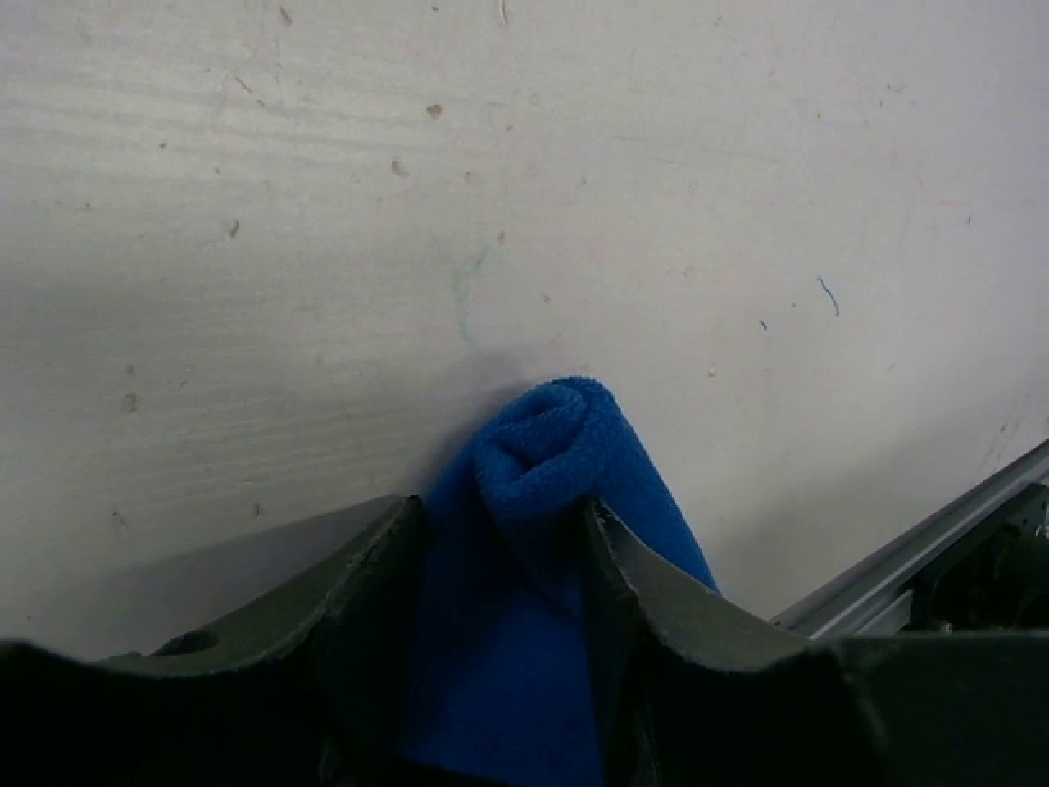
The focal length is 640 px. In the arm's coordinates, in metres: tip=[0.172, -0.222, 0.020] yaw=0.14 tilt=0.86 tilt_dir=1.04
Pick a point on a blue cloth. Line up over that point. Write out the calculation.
Blue cloth: at (500, 712)
Going straight down, the gripper lands at: (499, 504)
Error right in the image ≈ 0.000 m
Error up in the image ≈ -0.057 m
Image right, in the arm's axes = (cos(yaw), sin(yaw)) = (cos(0.14), sin(0.14)) = (0.990, 0.140)
Image up, in the arm's axes = (-sin(yaw), cos(yaw)) = (-0.140, 0.990)
Move = error right × image right + error up × image up = 0.000 × (0.990, 0.140) + (-0.057) × (-0.140, 0.990) = (0.008, -0.056) m
Goal = tip + move = (0.172, -0.222) + (0.008, -0.056) = (0.180, -0.278) m
Distance to move = √(0.008² + (-0.056)²) = 0.057 m
Already lined up (within 0.02 m)? 0.057 ≥ 0.02, so no
